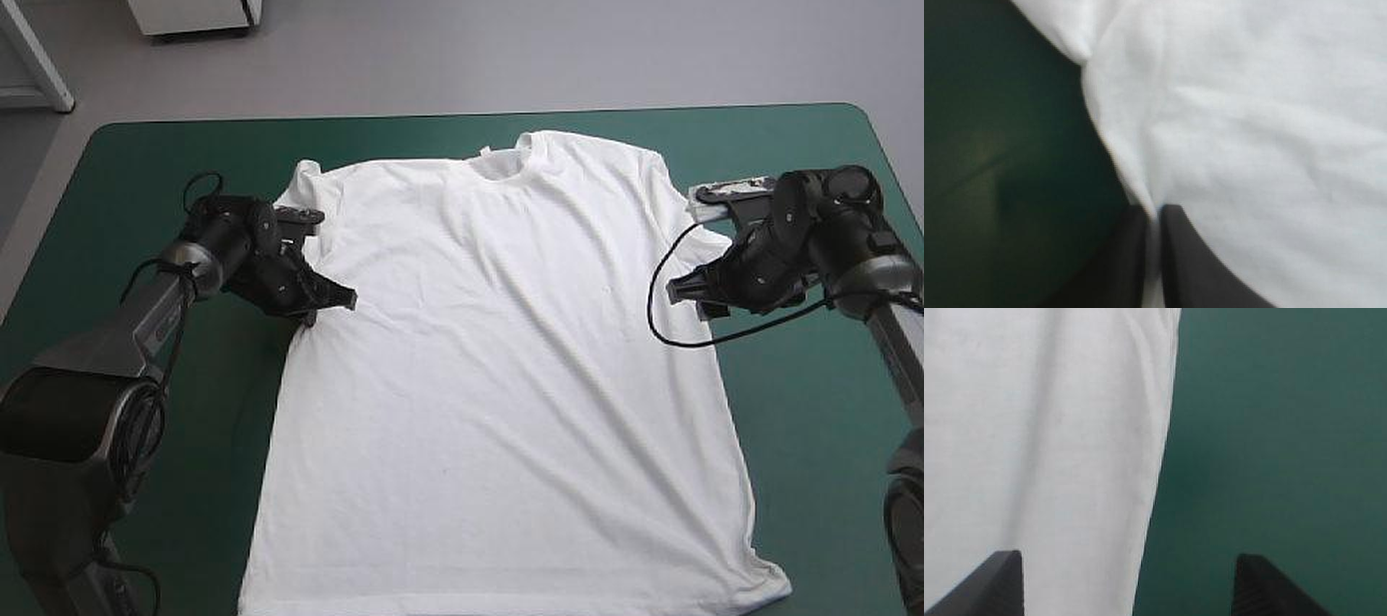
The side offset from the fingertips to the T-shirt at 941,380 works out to 75 mm left.
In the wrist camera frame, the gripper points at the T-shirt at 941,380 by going up.
